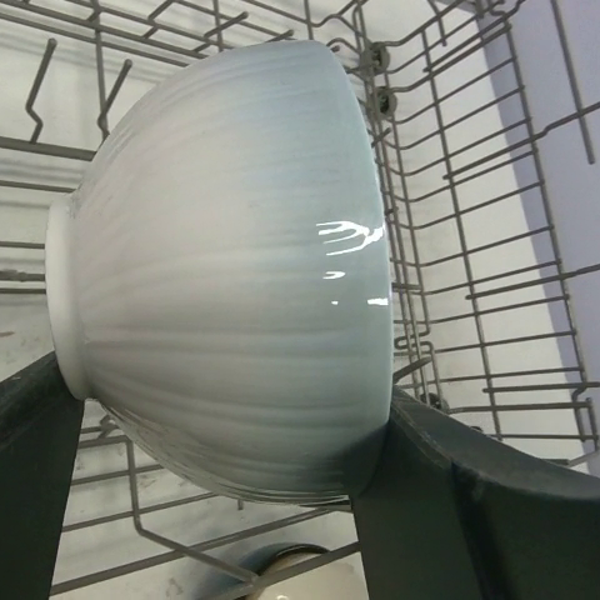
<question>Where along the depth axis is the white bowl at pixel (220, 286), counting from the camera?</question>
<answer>9.0cm</answer>
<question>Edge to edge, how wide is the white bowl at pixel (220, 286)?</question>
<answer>6.5cm</answer>
